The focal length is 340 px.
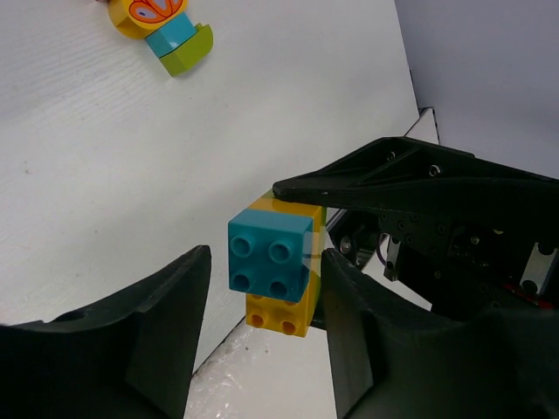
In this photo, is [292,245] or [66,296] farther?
[66,296]

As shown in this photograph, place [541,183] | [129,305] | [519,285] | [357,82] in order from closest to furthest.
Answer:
[129,305], [541,183], [519,285], [357,82]

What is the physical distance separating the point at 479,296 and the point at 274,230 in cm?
11.3

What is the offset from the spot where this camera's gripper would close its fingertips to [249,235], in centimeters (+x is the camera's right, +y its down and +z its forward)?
(-0.5, -0.9, -1.6)

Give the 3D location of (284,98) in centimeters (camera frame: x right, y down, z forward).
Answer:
(1.0, -14.5, 42.2)

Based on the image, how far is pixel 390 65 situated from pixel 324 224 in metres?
0.507

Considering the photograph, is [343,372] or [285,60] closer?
[343,372]

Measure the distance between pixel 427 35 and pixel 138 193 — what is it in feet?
1.913

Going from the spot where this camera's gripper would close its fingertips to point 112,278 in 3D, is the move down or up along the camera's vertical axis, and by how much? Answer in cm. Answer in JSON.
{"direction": "down", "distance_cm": 4.0}

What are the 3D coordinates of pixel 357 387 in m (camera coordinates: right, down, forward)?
(0.019, 0.041, 0.080)

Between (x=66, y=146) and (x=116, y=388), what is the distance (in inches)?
10.28

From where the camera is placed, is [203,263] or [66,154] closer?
[203,263]

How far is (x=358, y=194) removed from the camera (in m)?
0.156

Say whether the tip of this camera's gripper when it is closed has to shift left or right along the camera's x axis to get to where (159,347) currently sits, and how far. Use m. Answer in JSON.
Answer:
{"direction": "left", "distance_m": 0.024}

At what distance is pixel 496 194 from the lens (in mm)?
134

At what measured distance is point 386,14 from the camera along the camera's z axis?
55.2cm

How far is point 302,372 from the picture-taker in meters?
0.504

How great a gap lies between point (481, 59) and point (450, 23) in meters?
0.083

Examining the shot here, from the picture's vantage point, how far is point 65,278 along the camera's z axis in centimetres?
28.0

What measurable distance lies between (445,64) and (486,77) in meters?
0.074

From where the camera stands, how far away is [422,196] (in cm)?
14.8

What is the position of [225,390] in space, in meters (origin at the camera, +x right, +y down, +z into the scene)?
(-0.060, 0.212, 0.408)

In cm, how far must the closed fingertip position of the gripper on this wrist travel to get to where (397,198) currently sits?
6.4

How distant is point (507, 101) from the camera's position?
0.597 metres

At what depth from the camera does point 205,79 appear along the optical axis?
34.7 centimetres

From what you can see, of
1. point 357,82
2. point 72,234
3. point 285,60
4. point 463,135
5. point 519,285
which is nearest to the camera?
point 519,285

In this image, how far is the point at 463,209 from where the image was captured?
0.468 ft
